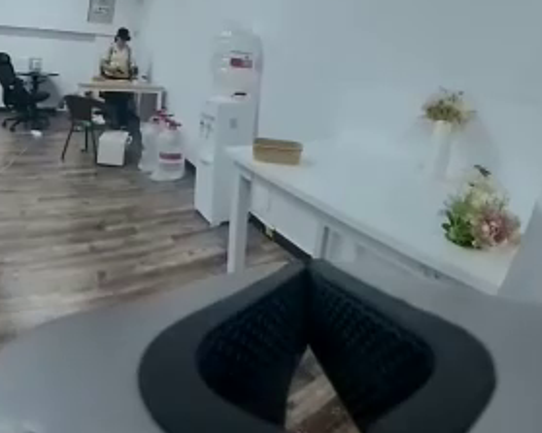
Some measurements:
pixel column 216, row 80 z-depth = 1751 millimeters.
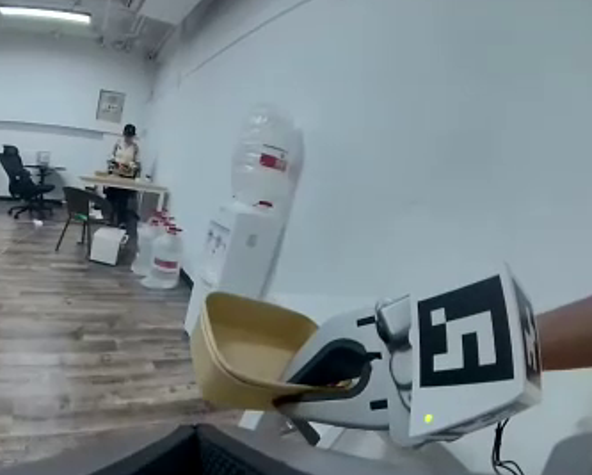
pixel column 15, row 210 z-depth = 2578 millimeters.
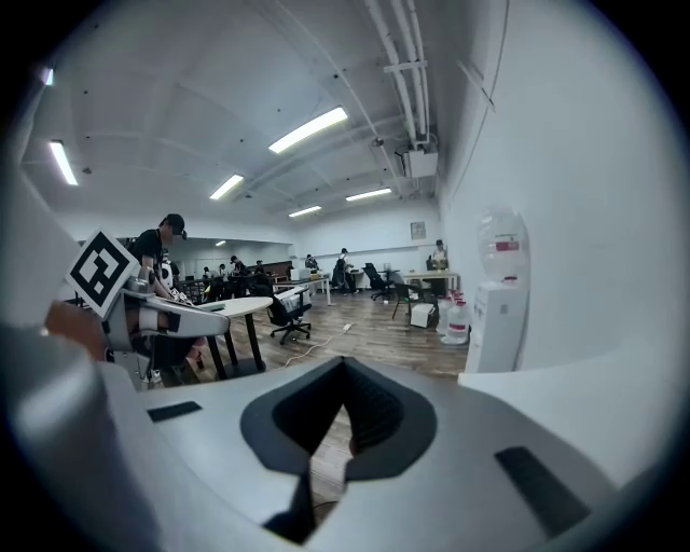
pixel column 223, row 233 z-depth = 4152 millimeters.
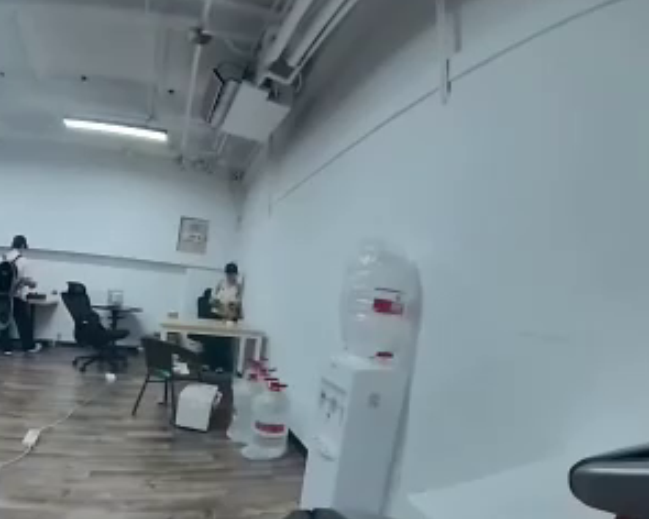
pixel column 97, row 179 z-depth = 4488 millimeters.
